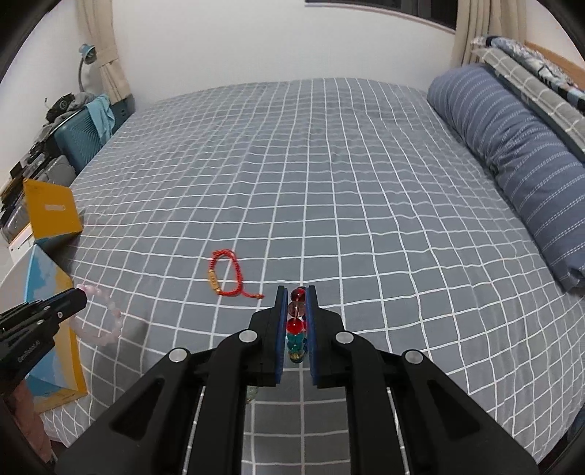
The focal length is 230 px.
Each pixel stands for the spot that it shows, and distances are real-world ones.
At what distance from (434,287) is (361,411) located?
0.268 m

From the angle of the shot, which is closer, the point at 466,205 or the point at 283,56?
the point at 466,205

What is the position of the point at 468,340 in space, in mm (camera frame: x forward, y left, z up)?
(198, -211, -126)

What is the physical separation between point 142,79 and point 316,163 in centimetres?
111.7

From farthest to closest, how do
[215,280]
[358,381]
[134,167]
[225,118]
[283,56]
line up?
[283,56]
[225,118]
[134,167]
[215,280]
[358,381]

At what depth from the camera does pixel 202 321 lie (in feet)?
0.775

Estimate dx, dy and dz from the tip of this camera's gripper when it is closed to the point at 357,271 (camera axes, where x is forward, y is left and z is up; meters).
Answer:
(0.151, -0.075, -0.006)

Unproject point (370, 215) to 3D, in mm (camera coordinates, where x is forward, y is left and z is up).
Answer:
(353, -117, 37)

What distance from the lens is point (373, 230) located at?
33.1cm

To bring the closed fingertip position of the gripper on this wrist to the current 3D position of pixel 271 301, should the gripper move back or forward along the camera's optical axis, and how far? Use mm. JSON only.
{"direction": "forward", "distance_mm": 127}

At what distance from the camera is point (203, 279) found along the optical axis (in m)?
0.277

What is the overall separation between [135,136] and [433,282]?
1.082 m

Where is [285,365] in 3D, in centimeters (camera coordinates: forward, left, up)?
(20.4, 1.3, -13.0)

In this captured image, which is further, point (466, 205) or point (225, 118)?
point (225, 118)

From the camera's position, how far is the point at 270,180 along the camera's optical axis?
0.428 meters

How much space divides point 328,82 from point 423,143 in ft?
1.572

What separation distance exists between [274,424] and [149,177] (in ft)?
1.938

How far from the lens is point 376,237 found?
1.045ft

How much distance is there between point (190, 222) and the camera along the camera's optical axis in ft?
1.159

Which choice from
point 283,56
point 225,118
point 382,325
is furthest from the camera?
point 283,56

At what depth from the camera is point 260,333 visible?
0.080 metres

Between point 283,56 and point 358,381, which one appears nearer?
point 358,381

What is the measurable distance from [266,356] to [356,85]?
3.164 ft

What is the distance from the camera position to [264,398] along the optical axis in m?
0.181

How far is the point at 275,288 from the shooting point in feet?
0.884

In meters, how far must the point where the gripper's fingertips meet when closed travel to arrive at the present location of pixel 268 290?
0.145

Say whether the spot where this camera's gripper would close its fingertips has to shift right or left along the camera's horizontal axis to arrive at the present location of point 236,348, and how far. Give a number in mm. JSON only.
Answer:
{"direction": "left", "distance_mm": 21}
